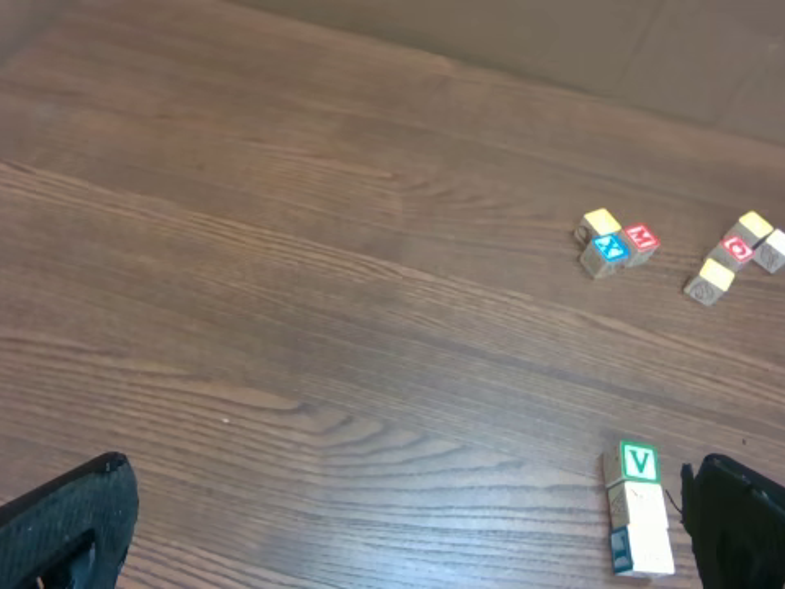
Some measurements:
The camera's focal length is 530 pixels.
Input: Compute the distance from the fingertips to the pale block at (x=640, y=542).
Options: 35.4 centimeters | 22.6 centimeters
Output: 35.4 centimeters
